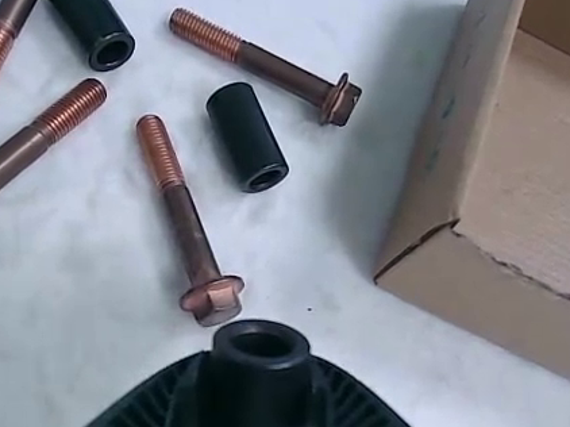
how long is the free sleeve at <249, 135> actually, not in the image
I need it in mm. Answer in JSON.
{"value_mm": 37}
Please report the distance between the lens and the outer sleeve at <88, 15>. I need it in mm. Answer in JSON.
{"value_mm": 202}
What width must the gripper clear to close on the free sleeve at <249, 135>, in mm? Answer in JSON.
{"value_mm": 17}
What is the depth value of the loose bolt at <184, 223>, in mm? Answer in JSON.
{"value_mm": 194}
